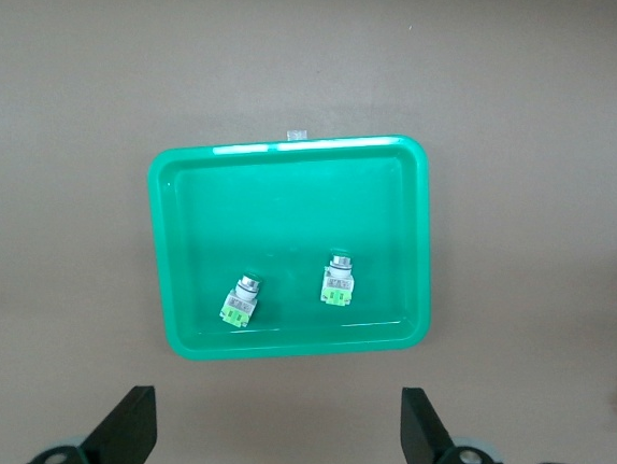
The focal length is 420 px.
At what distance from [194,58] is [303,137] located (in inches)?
6.35

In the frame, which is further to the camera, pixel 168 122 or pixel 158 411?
pixel 158 411

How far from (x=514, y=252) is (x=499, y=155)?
127 mm

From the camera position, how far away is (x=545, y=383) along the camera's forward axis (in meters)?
0.566

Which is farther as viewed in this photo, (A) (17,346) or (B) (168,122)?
(A) (17,346)

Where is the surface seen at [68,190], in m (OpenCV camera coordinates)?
(-0.304, -0.053, 0.523)

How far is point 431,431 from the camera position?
11.8 cm

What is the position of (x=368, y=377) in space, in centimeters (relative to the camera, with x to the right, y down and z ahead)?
(8.1, 19.8, 56.3)

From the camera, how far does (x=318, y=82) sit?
50.8cm

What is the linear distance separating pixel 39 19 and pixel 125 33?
0.102 meters

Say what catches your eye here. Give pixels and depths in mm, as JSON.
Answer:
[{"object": "green tray", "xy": [282, 212], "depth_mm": 529}]

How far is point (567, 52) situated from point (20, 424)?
0.865 m

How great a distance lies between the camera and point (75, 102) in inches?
20.00

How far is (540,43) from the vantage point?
19.83 inches

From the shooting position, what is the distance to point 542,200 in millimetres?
531

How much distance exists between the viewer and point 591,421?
57.5 centimetres

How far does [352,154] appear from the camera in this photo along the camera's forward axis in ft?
1.680
